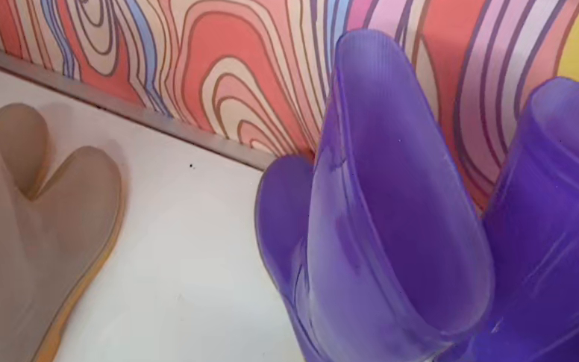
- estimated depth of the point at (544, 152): 25.5 cm
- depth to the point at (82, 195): 47.9 cm
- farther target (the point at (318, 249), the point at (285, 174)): The point at (285, 174)
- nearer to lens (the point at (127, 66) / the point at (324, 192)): The point at (324, 192)
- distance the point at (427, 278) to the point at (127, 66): 49.1 cm
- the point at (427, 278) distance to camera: 20.8 cm
